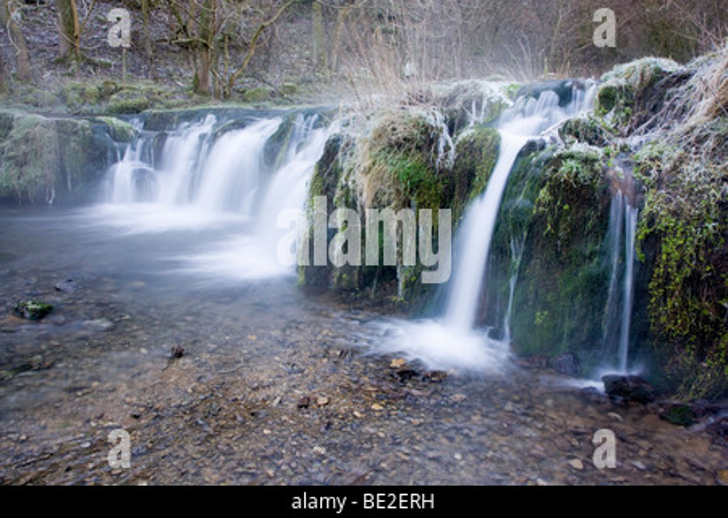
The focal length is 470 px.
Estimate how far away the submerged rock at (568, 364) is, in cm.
395.4
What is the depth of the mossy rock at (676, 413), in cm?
324.3
